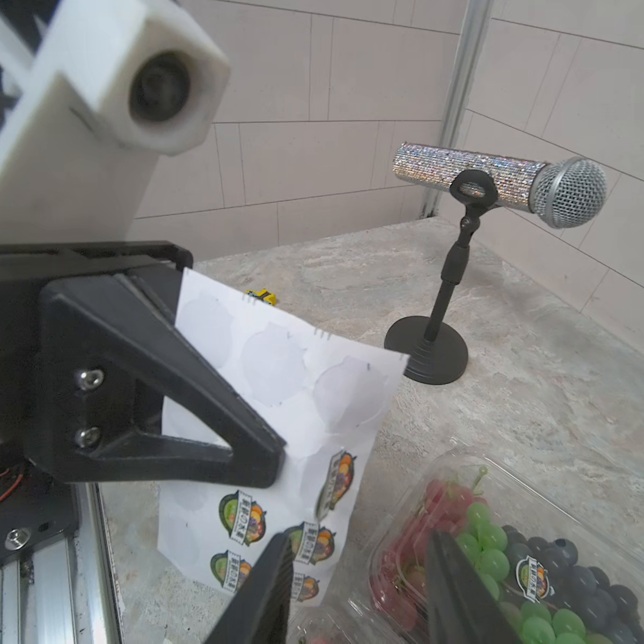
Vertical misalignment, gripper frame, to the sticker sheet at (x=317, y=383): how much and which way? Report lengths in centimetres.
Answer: 3.3 centimetres up relative to the gripper axis.
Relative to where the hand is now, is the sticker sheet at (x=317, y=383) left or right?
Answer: Left!
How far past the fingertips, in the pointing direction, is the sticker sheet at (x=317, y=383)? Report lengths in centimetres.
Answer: That'd be 2.3 centimetres.
